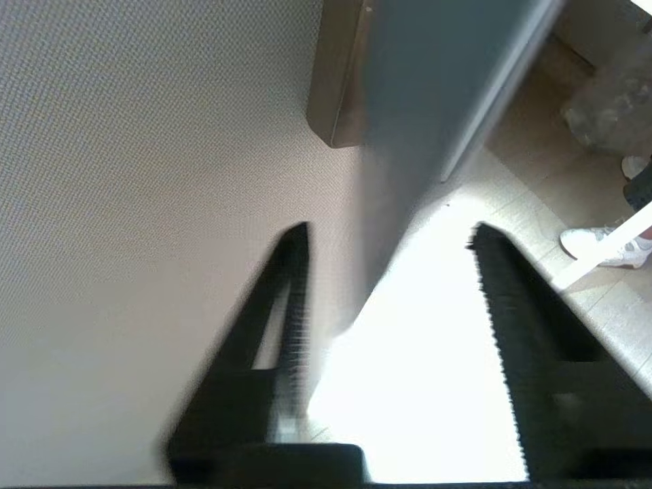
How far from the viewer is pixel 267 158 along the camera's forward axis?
22.6 centimetres

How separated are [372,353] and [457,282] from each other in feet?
1.103

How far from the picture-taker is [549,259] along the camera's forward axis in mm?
1332

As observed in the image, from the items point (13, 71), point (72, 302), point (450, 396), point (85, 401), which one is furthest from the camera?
point (450, 396)

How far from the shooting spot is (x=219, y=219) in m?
0.254

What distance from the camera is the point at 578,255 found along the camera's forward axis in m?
1.323

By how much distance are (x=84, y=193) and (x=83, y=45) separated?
7.3cm

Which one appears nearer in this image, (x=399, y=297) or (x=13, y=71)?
(x=13, y=71)

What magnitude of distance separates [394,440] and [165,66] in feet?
3.267

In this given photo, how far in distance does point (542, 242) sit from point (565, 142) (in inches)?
20.33

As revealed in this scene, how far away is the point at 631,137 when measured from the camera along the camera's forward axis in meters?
1.542

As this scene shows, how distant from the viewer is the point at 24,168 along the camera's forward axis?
17.7cm

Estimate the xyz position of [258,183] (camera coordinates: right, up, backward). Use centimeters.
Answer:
(-3.5, 3.2, -24.0)

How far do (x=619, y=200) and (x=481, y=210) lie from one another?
0.574m

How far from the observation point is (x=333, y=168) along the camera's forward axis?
0.847 feet

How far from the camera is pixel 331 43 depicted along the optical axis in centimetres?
17.2

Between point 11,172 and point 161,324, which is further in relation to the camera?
point 161,324

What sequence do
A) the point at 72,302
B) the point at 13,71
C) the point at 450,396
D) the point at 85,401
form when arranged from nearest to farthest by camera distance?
the point at 13,71
the point at 72,302
the point at 85,401
the point at 450,396

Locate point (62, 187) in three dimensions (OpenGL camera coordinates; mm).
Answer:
(-109, 24, -192)

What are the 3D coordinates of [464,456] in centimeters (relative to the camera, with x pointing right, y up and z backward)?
(32.4, -49.3, -100.1)

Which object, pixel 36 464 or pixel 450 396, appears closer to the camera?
pixel 36 464

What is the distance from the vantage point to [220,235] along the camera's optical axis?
10.58 inches

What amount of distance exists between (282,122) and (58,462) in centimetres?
56.2
